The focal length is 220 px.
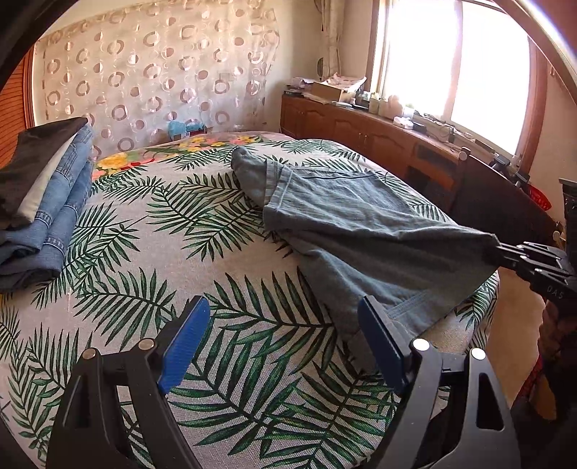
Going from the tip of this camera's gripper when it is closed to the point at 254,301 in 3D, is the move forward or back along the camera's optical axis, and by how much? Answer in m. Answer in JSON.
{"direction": "forward", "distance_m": 0.025}

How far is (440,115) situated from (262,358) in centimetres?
182.8

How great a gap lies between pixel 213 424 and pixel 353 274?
0.136 meters

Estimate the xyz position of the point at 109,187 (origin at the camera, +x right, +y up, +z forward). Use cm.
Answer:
(-26.5, 8.4, 25.7)

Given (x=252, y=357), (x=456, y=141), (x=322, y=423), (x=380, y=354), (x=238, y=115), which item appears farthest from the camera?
(x=238, y=115)

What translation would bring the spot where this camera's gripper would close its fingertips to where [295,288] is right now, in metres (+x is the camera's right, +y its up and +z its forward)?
(0.010, 0.000, 0.038)

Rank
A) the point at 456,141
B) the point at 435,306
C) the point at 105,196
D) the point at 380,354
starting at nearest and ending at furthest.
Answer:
the point at 380,354 < the point at 435,306 < the point at 105,196 < the point at 456,141

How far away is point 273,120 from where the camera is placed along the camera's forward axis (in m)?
1.915

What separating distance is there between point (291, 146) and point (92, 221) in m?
0.359

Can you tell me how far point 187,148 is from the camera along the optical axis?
1.033m

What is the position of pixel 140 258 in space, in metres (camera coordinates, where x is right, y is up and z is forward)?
(-0.127, -0.015, 0.171)

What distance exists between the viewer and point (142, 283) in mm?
153

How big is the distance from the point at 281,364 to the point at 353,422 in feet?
0.196

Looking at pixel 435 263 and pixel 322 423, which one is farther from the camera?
pixel 435 263

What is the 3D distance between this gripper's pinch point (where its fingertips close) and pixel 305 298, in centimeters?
3.6

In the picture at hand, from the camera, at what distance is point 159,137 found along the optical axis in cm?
150.2

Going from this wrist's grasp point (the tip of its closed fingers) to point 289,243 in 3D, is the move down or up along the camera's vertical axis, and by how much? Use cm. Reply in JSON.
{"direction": "up", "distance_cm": 3.4}

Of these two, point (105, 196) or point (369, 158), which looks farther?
point (369, 158)

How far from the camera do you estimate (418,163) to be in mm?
1054

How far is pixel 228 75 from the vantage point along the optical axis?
1449 millimetres

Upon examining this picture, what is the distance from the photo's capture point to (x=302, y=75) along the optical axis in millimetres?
1725

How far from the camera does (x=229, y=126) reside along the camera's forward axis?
5.732ft

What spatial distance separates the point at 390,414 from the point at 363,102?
1912mm

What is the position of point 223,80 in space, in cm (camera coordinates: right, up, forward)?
(-50.4, 135.7, 146.3)

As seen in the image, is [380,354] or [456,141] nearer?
[380,354]

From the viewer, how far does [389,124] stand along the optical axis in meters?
1.114

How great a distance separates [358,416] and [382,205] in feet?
0.790
